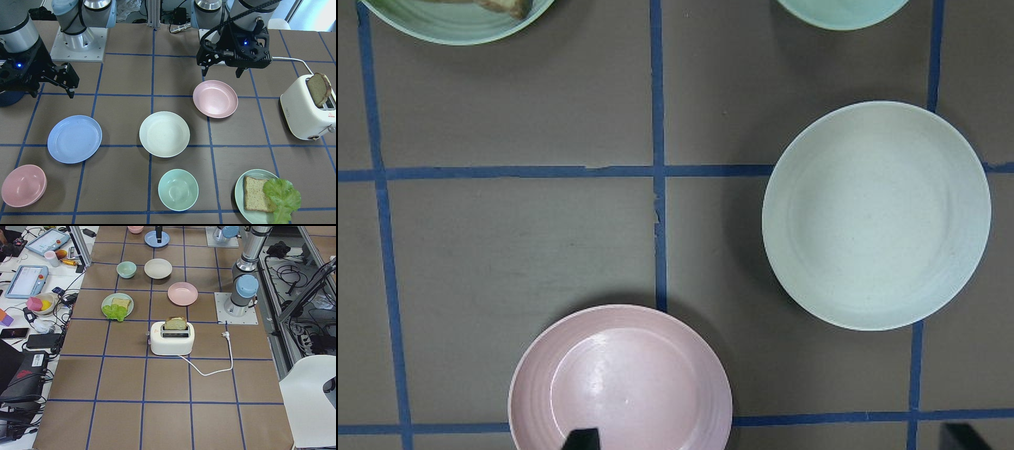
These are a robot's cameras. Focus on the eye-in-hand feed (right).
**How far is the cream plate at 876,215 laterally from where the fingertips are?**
right: 12.7 centimetres

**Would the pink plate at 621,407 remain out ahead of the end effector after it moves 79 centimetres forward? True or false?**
false

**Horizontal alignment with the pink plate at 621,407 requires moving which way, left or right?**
left

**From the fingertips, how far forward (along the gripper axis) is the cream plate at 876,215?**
35.0 centimetres

